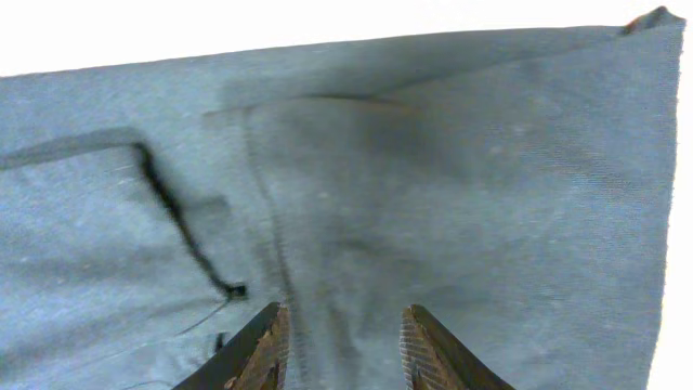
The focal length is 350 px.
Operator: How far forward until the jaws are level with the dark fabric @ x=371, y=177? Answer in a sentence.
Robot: The approach depth from the fingertips to the dark fabric @ x=371, y=177 is about 8.4 centimeters.
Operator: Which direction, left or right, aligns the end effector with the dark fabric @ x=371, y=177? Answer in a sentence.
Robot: For alignment with the dark fabric @ x=371, y=177, the direction of travel is right.
